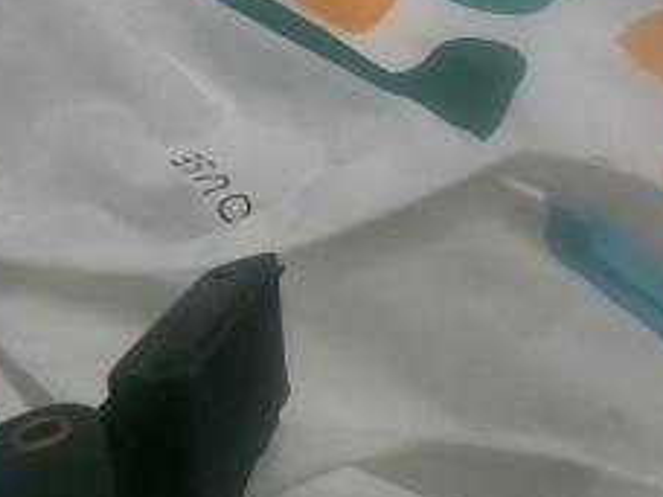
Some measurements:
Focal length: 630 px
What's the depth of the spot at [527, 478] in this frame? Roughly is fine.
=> 6 inches.
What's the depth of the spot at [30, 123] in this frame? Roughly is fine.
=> 9 inches.
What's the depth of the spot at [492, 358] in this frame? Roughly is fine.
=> 6 inches.
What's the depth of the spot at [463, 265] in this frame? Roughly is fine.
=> 7 inches.
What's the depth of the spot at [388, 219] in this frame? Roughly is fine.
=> 7 inches.
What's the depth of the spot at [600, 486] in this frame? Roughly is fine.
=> 5 inches.
